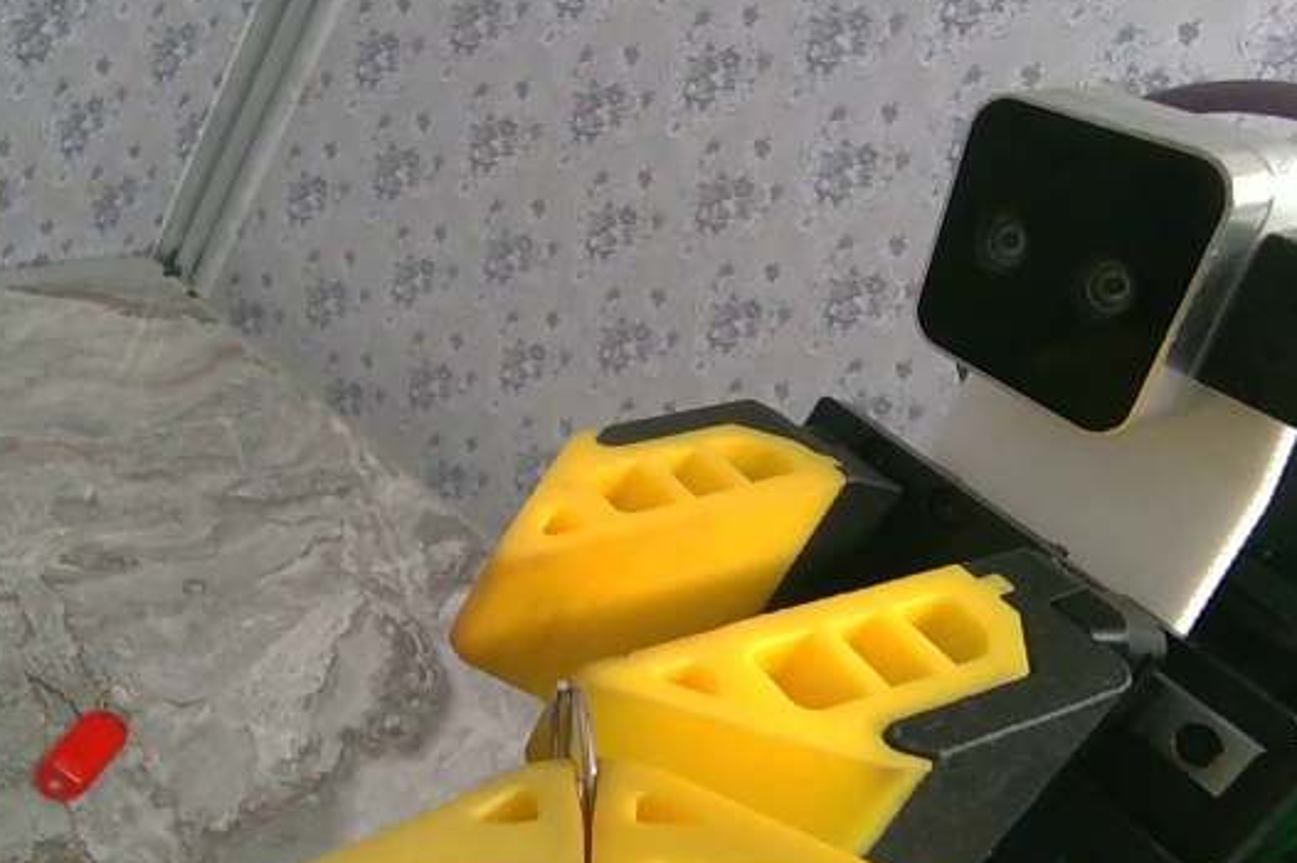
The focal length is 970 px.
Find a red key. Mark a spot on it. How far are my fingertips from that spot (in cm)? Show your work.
Where the fingertips would meet: pixel (582, 821), depth ≈ 9.3 cm
Red key: pixel (99, 733), depth ≈ 42.6 cm
Ahead = object depth - fingertip depth = 42.6 - 9.3 = 33.3 cm
Right of the fingertips ≈ -20.9 cm
Down from the fingertips ≈ 8.7 cm
Distance = sqrt(ahead^2 + right^2 + down^2) = sqrt(33.3^2 + (-20.9)^2 + 8.7^2) = 40.3 cm
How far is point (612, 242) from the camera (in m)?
0.73
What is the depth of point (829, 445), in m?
0.17
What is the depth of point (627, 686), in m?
0.10
